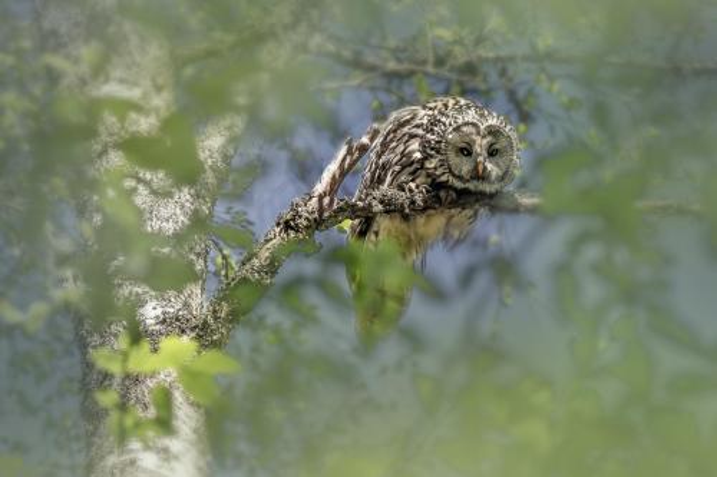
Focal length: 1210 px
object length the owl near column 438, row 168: 0.52 m
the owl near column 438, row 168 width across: 0.25 m
